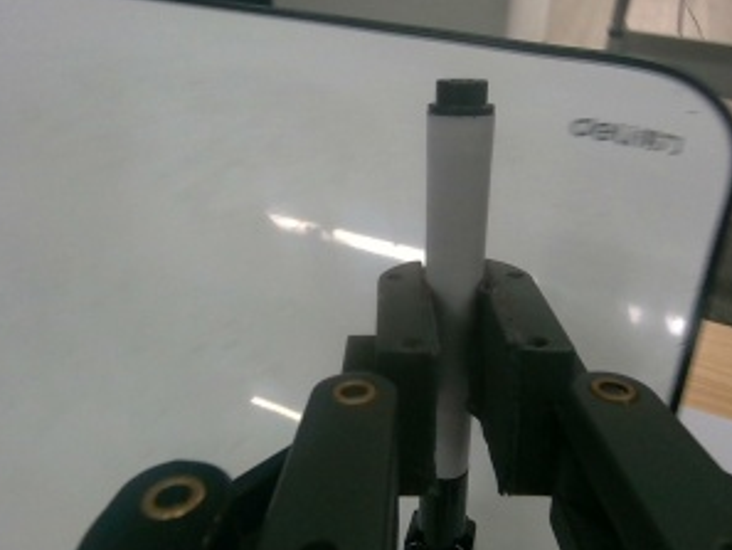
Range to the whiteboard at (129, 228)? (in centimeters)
Roughly 20.1 centimeters
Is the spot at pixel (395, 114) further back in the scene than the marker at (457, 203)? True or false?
True
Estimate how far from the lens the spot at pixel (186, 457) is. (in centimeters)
Roughly 18.2 centimeters
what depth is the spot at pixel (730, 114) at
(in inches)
Roughly 5.4 inches
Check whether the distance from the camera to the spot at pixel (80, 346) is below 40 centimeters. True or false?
True
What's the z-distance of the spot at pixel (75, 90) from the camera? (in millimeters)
Roughly 218 millimeters
